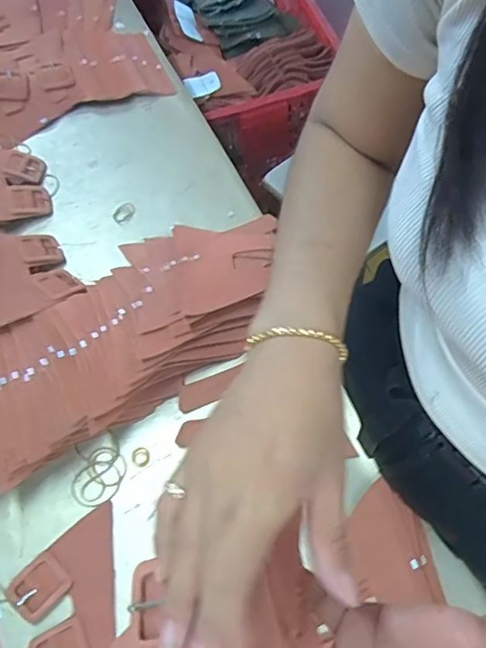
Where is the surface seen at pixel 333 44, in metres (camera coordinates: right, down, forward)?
(0.196, -0.601, 1.129)

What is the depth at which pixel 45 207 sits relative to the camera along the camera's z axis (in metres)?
0.757

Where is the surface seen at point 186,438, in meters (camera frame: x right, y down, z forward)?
(-0.061, 0.126, 0.599)

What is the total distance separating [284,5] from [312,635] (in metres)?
1.375

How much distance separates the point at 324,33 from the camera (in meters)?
1.125

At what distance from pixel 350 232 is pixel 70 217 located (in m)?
0.519

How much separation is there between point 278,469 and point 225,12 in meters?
1.212

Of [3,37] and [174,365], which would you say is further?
[3,37]

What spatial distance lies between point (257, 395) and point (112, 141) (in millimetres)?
659

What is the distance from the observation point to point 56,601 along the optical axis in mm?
538

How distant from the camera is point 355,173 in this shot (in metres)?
0.357

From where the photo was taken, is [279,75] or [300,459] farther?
[279,75]

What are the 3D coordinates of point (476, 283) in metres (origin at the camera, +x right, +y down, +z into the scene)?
(0.108, -0.019, 0.238)

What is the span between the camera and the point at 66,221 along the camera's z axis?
0.746 metres

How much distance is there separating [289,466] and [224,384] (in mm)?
383

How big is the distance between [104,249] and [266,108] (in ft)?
1.782

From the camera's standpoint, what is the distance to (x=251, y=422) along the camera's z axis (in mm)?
252

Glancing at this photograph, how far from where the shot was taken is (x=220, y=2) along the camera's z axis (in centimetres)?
119.6

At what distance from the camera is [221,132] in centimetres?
110.6

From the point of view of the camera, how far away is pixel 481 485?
0.373 m

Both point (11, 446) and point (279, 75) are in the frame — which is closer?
point (11, 446)

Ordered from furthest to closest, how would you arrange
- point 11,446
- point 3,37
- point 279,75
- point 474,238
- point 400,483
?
point 279,75, point 3,37, point 11,446, point 400,483, point 474,238

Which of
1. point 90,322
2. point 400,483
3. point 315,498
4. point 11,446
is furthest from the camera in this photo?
point 90,322
